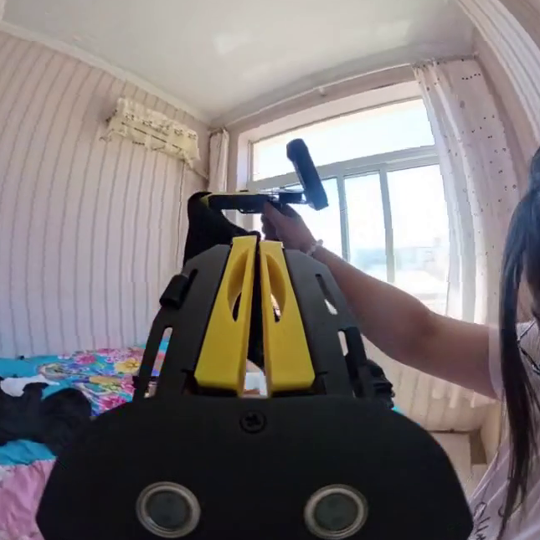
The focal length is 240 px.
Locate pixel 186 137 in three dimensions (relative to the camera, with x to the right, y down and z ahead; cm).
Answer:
(-86.2, -133.0, 206.8)

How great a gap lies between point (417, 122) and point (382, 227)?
3.769 feet

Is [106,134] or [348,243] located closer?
[106,134]

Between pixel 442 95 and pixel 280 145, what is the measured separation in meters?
1.83

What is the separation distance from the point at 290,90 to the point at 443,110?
160.1cm

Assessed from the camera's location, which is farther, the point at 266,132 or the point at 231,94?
the point at 266,132

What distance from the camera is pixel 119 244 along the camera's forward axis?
182.8 cm

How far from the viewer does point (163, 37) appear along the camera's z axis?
3.919ft

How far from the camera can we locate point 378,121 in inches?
79.01

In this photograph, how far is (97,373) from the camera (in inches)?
52.32

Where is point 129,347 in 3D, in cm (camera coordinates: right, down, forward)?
(-128.2, 74.8, 191.5)

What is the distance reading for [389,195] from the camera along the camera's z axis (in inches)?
77.95

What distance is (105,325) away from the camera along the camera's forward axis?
175.3cm

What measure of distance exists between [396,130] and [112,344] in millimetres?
3402

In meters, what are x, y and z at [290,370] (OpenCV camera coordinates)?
(0.006, 0.030, 0.069)

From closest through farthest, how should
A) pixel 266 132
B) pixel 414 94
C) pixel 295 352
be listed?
pixel 295 352 → pixel 414 94 → pixel 266 132

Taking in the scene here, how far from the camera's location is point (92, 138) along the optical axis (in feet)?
4.73

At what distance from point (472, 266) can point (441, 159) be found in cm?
88.0

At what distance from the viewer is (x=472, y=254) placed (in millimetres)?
1381

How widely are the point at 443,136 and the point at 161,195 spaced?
2.67 meters

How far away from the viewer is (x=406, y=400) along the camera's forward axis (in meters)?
1.64

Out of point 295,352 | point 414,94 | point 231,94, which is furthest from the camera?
point 231,94

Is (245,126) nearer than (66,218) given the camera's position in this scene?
No
